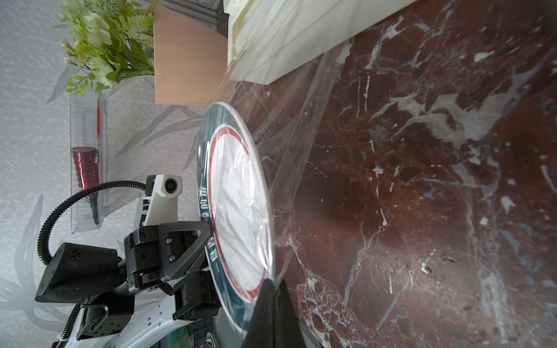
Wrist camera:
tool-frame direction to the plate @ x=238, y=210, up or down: Down.
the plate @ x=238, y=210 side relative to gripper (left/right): Left.
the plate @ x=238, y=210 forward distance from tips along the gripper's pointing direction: 0.09 metres.
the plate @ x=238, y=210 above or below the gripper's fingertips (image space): Above.
